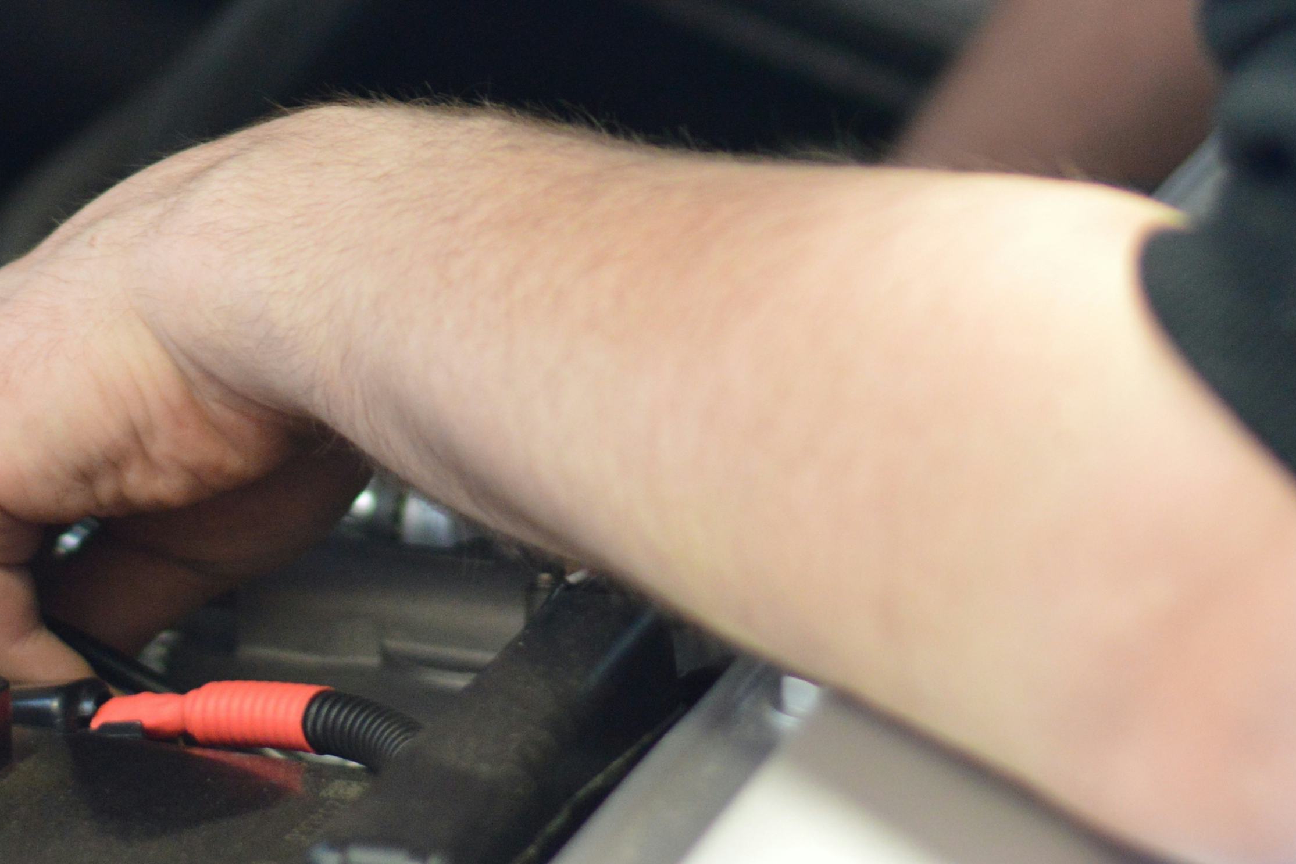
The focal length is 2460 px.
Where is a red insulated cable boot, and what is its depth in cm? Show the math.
Pixel: (219, 713)
Edge pixels: (95, 713), (306, 713)
Size in the image = 306 - 95 = 211 px
Actual size: about 4.2 cm
Distance from the camera = focal length * actual size / size in the image = 2460 * 4.2 / 211 = 49.0 cm
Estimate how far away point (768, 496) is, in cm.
35.6
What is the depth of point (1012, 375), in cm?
33.5
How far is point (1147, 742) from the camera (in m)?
0.34
